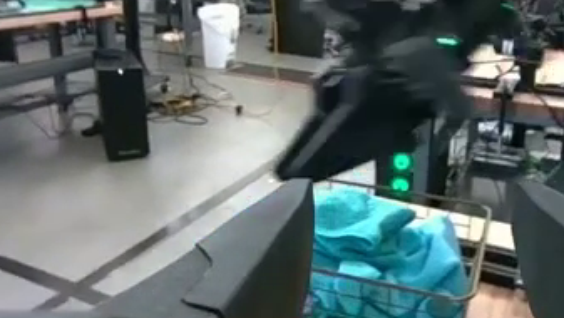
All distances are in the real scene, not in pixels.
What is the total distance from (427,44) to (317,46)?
224.04 inches

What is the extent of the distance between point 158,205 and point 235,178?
48.4 centimetres

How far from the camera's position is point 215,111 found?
4.503 m

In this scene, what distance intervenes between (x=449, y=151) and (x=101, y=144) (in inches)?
94.37

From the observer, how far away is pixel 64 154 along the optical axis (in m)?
3.678

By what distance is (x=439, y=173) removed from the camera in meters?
2.252

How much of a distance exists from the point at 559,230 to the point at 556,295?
0.035 ft

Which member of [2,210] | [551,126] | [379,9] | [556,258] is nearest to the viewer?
[556,258]

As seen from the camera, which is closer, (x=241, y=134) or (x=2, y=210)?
(x=2, y=210)

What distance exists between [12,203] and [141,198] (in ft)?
2.078

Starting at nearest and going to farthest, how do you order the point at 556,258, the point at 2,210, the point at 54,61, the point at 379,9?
1. the point at 556,258
2. the point at 379,9
3. the point at 2,210
4. the point at 54,61

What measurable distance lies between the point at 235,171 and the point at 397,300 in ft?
9.312

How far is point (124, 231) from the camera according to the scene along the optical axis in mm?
2737

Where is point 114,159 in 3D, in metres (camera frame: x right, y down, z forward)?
(-1.018, -0.004, 3.582)

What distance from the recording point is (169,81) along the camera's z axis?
5.039m

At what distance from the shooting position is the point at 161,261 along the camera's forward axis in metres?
2.484

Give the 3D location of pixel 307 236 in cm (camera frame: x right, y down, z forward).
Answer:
(0.5, 1.3, 9.6)

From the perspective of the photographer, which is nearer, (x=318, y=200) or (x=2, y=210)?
(x=318, y=200)

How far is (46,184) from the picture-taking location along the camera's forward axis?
328.2 cm

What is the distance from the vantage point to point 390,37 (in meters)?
0.351

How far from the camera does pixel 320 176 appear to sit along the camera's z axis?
1.101 feet

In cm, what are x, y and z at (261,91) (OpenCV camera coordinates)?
(-16.8, -62.1, 500.5)

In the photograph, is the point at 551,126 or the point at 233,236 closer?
the point at 233,236
